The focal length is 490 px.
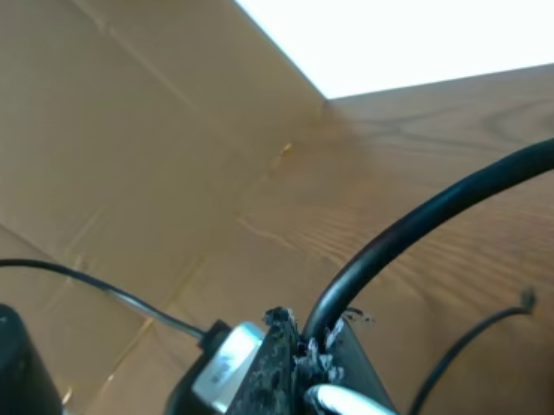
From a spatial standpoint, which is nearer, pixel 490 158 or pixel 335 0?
pixel 490 158

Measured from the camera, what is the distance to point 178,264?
0.989m

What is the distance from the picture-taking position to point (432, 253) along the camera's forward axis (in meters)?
0.532

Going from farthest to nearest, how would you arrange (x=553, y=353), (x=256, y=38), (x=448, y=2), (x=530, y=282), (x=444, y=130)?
1. (x=256, y=38)
2. (x=444, y=130)
3. (x=448, y=2)
4. (x=530, y=282)
5. (x=553, y=353)

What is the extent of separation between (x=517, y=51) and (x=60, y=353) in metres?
0.904

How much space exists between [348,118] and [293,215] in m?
0.235

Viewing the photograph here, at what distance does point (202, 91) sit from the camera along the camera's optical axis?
0.966 meters

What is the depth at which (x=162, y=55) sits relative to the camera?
92.6 cm

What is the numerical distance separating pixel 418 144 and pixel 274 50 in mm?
461

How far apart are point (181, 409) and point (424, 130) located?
57.9cm

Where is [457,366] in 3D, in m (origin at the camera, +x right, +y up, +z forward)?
(0.158, -0.138, 0.421)

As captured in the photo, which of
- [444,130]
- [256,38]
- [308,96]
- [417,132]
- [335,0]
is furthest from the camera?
[308,96]

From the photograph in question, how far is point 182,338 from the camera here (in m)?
0.843

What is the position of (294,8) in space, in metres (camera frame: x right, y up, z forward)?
(0.033, 0.363, 0.864)

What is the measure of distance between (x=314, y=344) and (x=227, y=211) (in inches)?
37.14

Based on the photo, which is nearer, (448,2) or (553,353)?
(553,353)

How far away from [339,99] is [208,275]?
0.458 meters

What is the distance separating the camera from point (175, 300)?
0.969m

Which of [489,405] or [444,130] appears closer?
[489,405]

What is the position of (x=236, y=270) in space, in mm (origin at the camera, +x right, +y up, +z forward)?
(-69, -110, 858)

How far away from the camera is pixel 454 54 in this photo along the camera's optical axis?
0.687m

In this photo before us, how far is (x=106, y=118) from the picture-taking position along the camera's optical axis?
89.7 centimetres

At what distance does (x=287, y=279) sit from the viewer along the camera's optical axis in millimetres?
719
